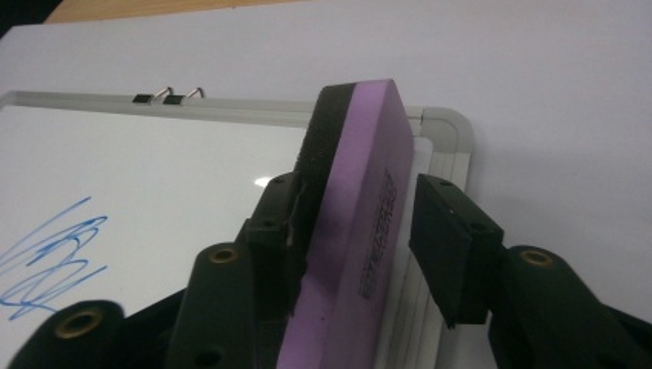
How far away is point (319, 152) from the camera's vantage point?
0.327 feet

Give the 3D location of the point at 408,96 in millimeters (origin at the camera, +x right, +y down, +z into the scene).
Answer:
(47, -50, 191)

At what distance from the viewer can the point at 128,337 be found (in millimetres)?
58

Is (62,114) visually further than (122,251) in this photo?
Yes

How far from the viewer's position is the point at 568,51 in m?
0.172

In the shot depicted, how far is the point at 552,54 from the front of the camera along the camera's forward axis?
17.4 centimetres

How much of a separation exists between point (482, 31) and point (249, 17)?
18.7cm

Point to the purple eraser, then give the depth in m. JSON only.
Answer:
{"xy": [357, 208], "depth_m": 0.087}

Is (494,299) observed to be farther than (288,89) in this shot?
No

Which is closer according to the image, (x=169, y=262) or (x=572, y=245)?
(x=572, y=245)

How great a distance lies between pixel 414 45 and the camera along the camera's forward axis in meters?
0.208

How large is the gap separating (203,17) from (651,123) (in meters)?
0.329

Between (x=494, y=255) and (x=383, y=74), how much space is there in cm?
15.7

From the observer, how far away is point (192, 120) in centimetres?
22.7

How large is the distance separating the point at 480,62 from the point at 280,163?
126 mm

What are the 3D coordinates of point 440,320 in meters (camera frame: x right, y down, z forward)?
(0.044, 0.052, 0.127)

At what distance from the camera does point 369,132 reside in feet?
0.314

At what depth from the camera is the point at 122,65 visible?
0.316m
